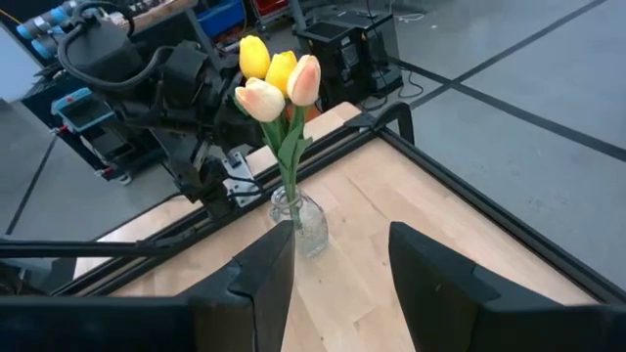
the yellow tulip at [252, 50] left-right relation to gripper - Left.
fingertip distance (the cream tulip at [259, 96]) - 20.7 cm.
tool-frame up/down offset to the yellow tulip at [252, 50] - Up by 6.4 cm.
